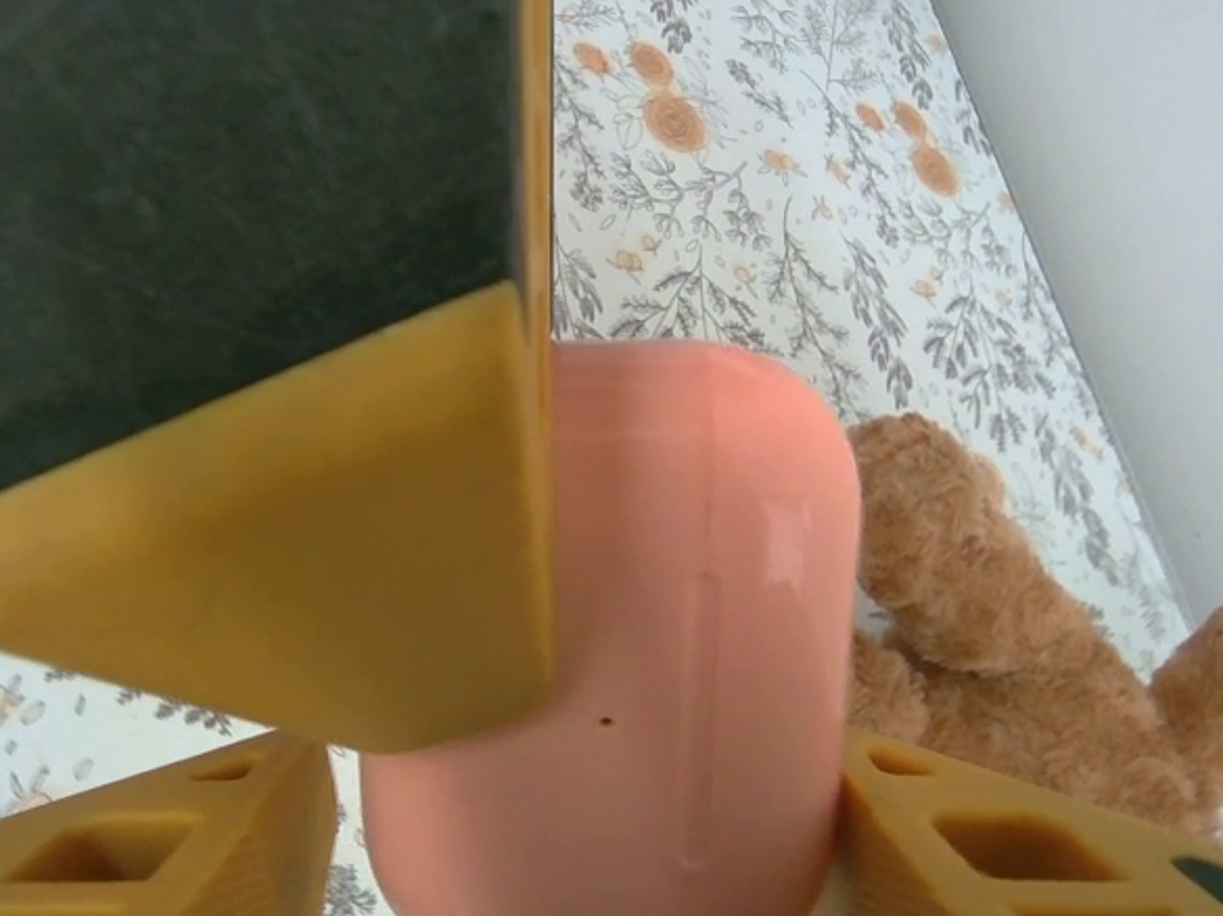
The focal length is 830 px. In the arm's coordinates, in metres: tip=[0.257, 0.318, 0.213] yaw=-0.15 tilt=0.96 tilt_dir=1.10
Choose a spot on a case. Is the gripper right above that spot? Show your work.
Case: pixel (701, 599)
Where the gripper would land: (561, 769)
Gap right in the picture ~ -0.004 m
Gap up in the picture ~ 0.009 m
Picture right, in the arm's axes = (cos(yaw), sin(yaw)) = (cos(-0.15), sin(-0.15)) = (0.989, -0.149)
Picture up, in the arm's axes = (-sin(yaw), cos(yaw)) = (0.149, 0.989)
Move = gap right * picture right + gap up * picture up = -0.004 * (0.989, -0.149) + 0.009 * (0.149, 0.989) = (-0.003, 0.009) m
New position = tip + move = (0.257, 0.318) + (-0.003, 0.009) = (0.254, 0.327) m
Distance to move = sqrt((-0.003)**2 + 0.009**2) = 0.009 m
Lined up (within 0.02 m)? 0.009 < 0.02, so yes
